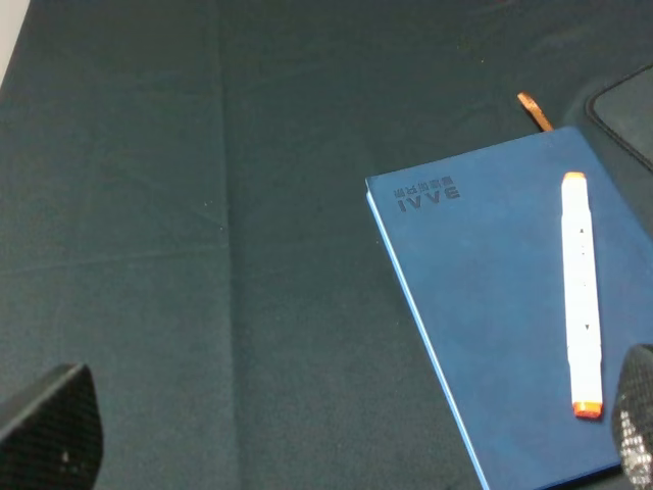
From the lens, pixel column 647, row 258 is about 0.391 m away.
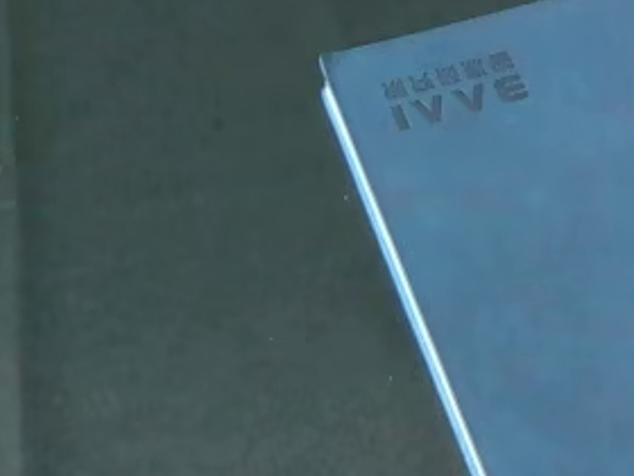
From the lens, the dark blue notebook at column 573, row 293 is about 0.394 m away.
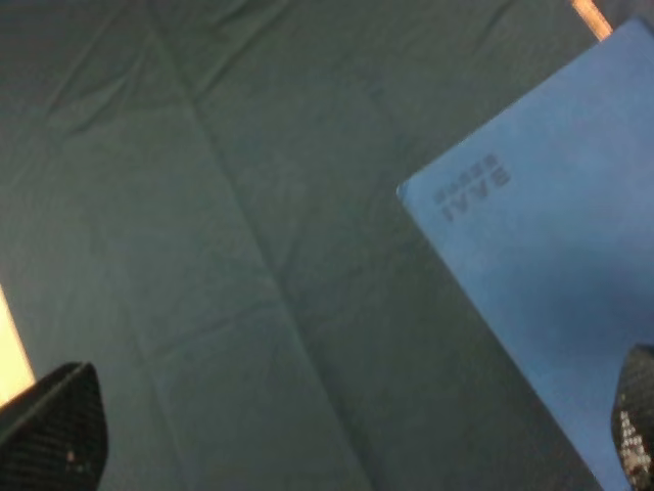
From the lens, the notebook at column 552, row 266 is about 0.334 m away.
